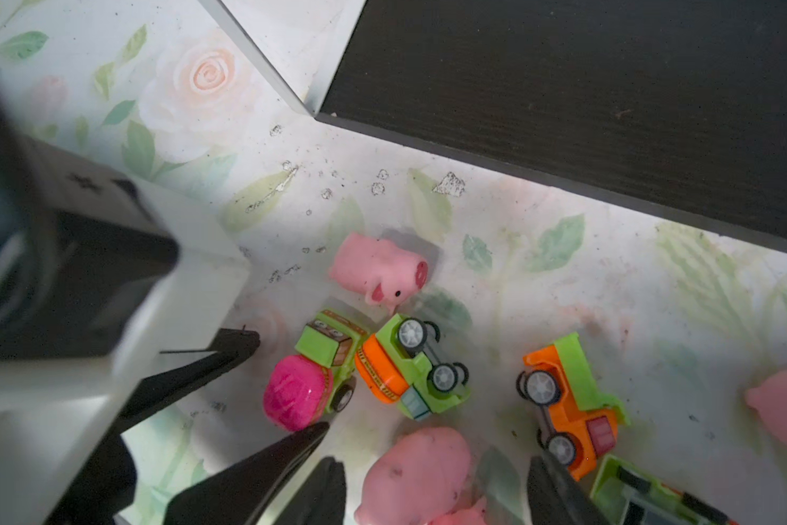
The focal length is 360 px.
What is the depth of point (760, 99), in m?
0.165
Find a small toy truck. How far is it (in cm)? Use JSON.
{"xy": [580, 413], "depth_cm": 13.7}
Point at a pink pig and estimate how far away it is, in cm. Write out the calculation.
Position in the image: (374, 269)
Edge pixels: (337, 252), (417, 290)
Size in pixels = √((417 - 337)² + (290 - 252)²) = 89 px
True size ≈ 4.5 cm
Depth = focal length · true size / size in pixels = 360 · 4.5 / 89 = 18.2 cm
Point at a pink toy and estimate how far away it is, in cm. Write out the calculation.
Position in the image: (413, 484)
Edge pixels: (373, 465), (458, 496)
Size in pixels = √((458 - 373)² + (496 - 465)²) = 90 px
True size ≈ 3.6 cm
Depth = focal length · true size / size in pixels = 360 · 3.6 / 90 = 14.4 cm
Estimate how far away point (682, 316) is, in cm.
16.2
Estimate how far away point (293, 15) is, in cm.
24.4
